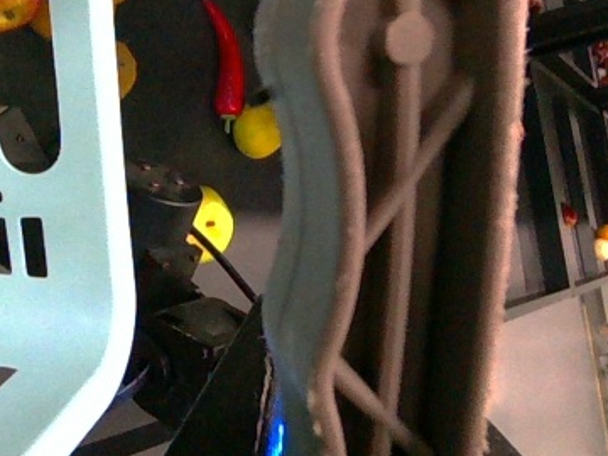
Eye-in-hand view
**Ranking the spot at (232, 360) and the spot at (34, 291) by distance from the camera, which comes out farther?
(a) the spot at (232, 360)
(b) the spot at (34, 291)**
(b) the spot at (34, 291)

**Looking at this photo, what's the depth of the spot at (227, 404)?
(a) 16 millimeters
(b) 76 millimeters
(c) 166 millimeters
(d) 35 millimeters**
(b) 76 millimeters

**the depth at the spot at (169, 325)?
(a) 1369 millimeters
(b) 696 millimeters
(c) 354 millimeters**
(c) 354 millimeters

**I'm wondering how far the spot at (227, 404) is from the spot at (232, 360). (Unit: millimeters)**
7 millimeters

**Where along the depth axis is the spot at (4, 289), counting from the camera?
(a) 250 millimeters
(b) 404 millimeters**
(a) 250 millimeters

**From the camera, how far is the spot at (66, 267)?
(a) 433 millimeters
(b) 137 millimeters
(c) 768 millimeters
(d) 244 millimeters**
(d) 244 millimeters

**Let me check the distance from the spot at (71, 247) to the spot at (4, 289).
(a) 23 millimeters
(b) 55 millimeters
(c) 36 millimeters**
(c) 36 millimeters

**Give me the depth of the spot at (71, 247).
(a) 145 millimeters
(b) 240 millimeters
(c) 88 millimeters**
(b) 240 millimeters

